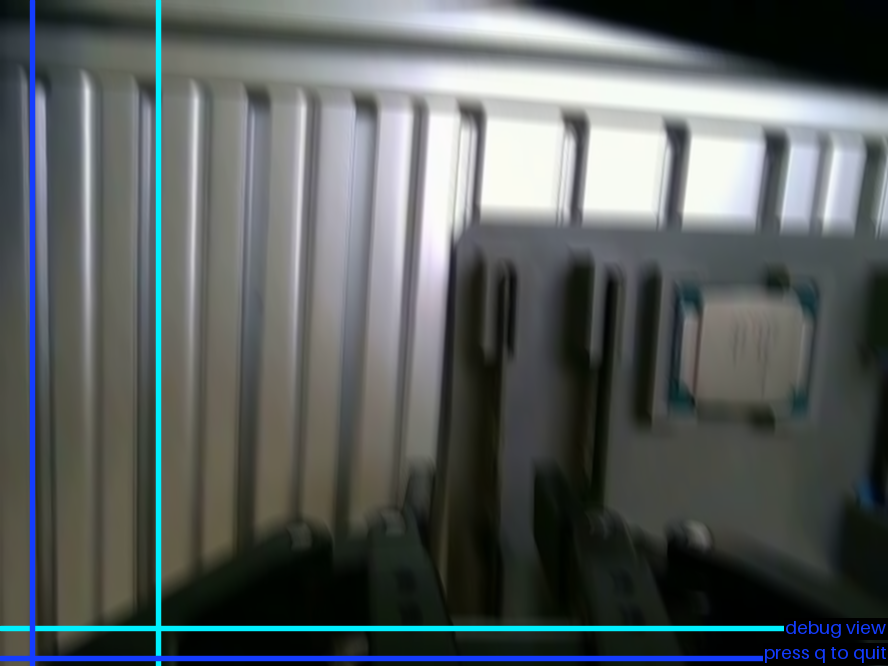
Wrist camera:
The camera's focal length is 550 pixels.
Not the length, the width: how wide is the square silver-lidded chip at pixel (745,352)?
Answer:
1.5 in
